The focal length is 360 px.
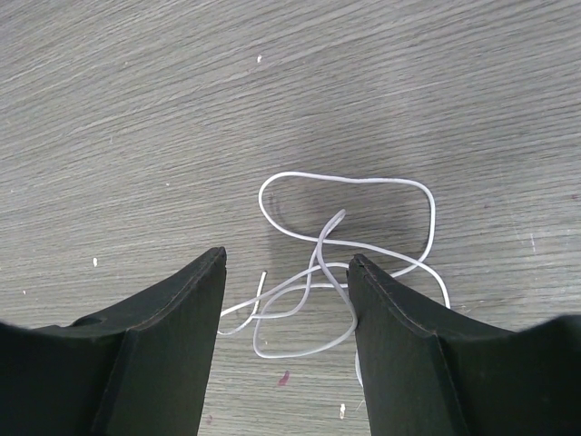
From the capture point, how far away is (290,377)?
0.647 feet

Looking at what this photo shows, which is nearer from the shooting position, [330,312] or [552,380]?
[552,380]

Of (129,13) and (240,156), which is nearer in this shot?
(240,156)

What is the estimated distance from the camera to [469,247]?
0.162 m

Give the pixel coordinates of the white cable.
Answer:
(345, 180)

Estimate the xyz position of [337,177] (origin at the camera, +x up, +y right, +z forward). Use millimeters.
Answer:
(20, 23, 180)

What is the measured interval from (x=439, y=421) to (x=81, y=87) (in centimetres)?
27.1

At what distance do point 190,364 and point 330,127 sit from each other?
12.8cm

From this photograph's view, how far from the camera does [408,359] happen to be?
0.243 ft

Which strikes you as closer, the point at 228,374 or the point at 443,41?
the point at 443,41

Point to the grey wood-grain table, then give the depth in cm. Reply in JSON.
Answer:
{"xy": [135, 109], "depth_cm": 22.2}

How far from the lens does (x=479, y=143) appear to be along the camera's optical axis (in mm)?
157

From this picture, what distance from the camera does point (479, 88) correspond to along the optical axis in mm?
156

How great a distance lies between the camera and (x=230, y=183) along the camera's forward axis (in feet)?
0.663

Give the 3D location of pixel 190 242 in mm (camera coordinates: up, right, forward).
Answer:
(-15, -61, 214)

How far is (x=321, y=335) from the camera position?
18.9cm

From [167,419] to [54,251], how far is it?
0.224m

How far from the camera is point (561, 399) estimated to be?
0.038m

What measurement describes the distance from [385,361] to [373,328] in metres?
0.014
